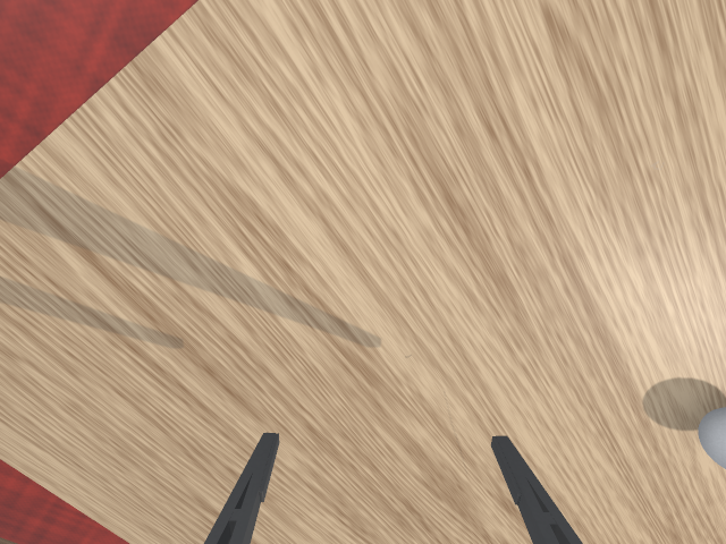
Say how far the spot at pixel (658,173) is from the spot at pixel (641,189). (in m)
0.006 m.
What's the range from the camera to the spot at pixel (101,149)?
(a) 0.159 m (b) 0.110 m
b
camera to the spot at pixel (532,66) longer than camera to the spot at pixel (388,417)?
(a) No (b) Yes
a
